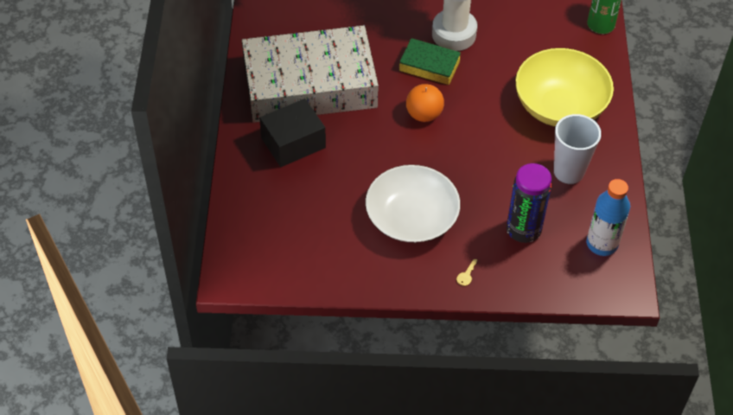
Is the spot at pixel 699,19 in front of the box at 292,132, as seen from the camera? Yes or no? no
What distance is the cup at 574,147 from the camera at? about 2.25 meters
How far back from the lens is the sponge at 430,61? about 2.37 meters
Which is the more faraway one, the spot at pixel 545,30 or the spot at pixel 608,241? the spot at pixel 545,30
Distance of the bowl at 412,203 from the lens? about 2.21 meters
